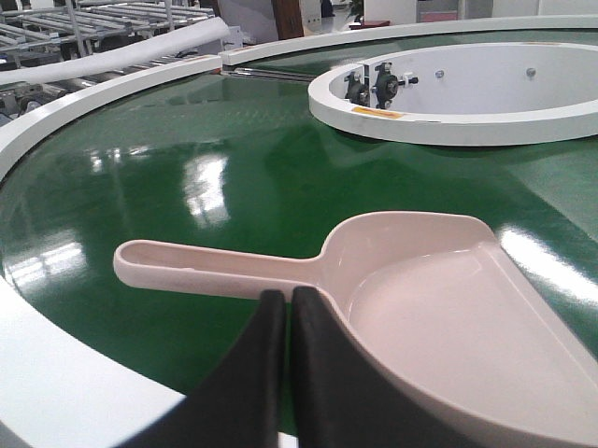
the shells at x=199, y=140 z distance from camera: Can't see any shells.
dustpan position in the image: x=439, y=309
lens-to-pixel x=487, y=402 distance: 26.3 cm.
